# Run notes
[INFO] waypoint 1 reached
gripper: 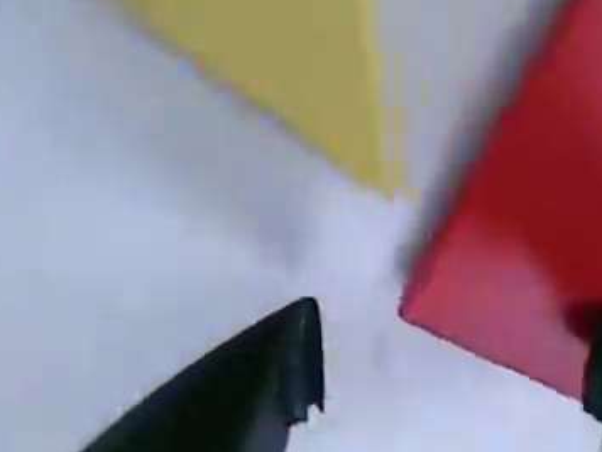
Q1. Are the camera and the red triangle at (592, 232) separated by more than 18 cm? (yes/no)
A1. no

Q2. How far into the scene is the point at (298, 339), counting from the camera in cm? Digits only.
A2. 12.1

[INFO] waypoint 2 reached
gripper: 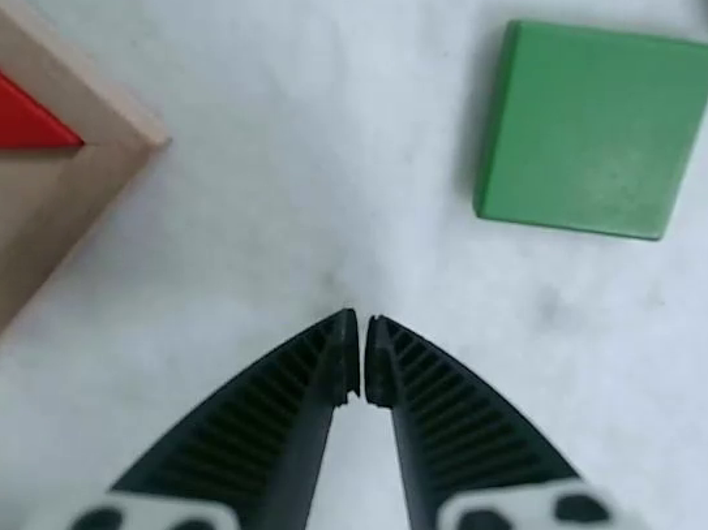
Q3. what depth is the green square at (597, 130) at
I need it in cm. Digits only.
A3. 9.9

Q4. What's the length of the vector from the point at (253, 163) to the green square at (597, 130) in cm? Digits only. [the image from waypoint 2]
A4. 6.4

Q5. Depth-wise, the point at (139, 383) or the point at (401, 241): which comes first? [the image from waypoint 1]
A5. point at (401, 241)

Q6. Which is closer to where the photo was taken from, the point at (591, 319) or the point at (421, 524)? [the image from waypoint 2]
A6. point at (421, 524)

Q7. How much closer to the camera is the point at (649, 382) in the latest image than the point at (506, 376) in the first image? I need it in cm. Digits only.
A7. 2.3

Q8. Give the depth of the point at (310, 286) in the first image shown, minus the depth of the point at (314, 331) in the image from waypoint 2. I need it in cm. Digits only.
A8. 3.4

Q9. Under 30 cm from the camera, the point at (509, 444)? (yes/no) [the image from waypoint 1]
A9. yes

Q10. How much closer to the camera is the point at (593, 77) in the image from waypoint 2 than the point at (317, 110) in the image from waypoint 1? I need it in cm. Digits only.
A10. 3.9

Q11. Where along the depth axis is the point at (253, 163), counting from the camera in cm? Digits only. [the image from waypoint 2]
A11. 11.5

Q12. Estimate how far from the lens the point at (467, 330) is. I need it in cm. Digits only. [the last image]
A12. 12.7

